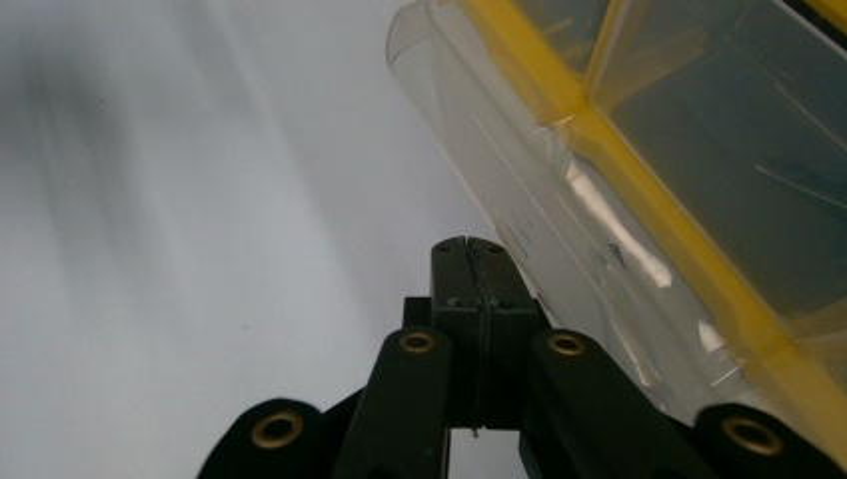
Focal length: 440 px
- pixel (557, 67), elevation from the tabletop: 3 cm
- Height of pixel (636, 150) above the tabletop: 3 cm
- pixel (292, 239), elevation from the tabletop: 0 cm
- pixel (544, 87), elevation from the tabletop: 3 cm
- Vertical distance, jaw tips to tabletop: 7 cm
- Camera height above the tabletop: 18 cm
